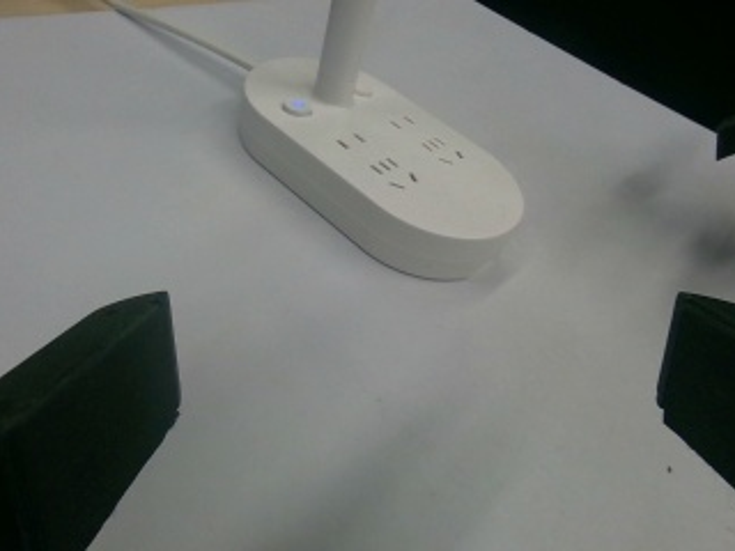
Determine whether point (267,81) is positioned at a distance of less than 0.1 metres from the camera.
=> no
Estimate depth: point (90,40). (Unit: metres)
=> It's 0.325 metres away.
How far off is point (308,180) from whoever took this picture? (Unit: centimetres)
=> Estimated at 25.6 centimetres.
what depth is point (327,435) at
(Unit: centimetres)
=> The camera is 18.3 centimetres from point (327,435).
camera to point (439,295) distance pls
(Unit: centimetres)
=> 24.7 centimetres, roughly.
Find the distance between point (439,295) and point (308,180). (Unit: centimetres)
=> approx 8.9 centimetres
